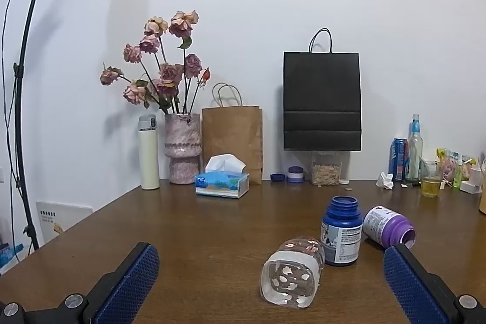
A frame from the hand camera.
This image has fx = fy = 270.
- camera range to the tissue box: 720 millimetres
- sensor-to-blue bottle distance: 359 millimetres
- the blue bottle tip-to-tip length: 105 millimetres
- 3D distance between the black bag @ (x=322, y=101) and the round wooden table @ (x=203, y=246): 584 millimetres
